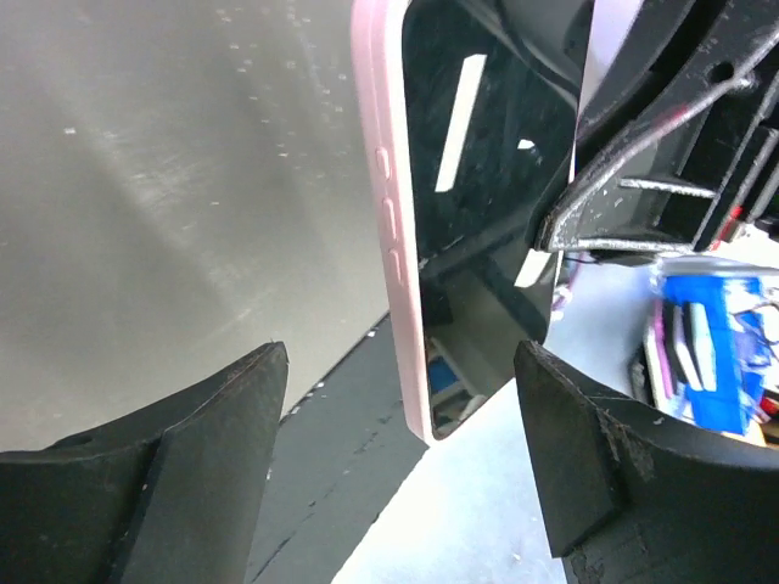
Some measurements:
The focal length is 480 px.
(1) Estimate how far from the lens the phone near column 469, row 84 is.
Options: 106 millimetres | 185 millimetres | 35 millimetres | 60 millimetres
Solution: 106 millimetres
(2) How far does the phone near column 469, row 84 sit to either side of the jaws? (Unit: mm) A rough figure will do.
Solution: 15 millimetres right
